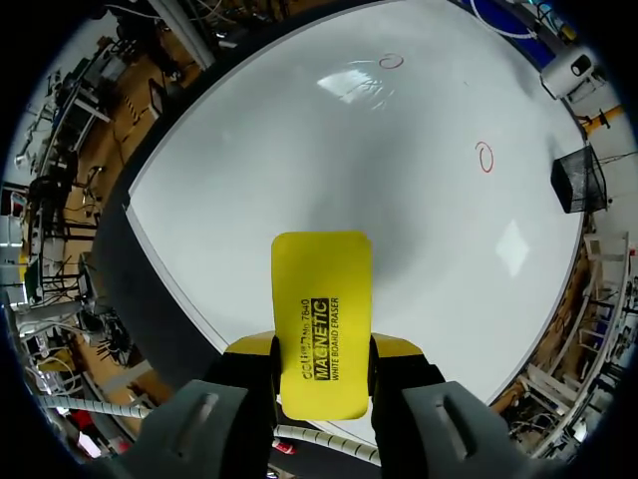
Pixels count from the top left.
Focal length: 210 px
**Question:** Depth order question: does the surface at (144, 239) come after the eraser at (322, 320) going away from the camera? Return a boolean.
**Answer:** true

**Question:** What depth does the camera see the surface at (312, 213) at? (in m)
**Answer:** 0.181 m

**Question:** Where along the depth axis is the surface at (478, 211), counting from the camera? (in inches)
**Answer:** 6.8 in

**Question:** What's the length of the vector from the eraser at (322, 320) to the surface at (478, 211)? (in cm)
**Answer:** 19.5 cm

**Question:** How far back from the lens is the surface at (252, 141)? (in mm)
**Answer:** 185 mm

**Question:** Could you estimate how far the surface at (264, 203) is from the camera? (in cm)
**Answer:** 18.3 cm

